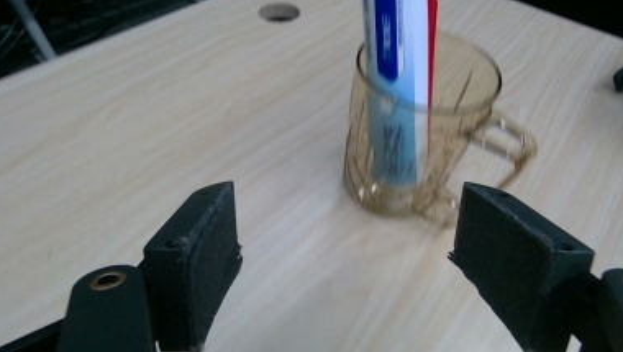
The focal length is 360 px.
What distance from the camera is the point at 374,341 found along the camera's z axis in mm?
196

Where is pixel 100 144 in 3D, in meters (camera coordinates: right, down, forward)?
(-0.165, -0.024, 0.280)

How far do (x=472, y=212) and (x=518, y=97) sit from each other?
0.31m

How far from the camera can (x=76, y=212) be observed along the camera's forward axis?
24.0 centimetres

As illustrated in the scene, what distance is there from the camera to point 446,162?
0.688 feet

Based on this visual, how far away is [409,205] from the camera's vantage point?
0.792ft

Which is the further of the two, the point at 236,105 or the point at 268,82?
the point at 268,82

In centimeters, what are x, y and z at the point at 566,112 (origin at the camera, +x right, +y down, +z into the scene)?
(24.1, -6.0, 33.1)

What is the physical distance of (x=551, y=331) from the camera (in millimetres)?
70

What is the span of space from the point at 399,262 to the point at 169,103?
23.2cm

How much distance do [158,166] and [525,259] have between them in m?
0.25

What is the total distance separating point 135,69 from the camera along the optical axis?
13.44 inches

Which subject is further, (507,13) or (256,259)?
(507,13)

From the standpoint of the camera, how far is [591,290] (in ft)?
0.22

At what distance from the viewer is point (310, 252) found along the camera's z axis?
0.23 meters

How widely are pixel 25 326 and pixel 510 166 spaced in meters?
0.34

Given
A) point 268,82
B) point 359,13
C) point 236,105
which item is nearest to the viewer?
point 236,105

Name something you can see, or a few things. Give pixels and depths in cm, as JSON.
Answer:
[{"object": "mug", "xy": [415, 139], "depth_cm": 19.5}]
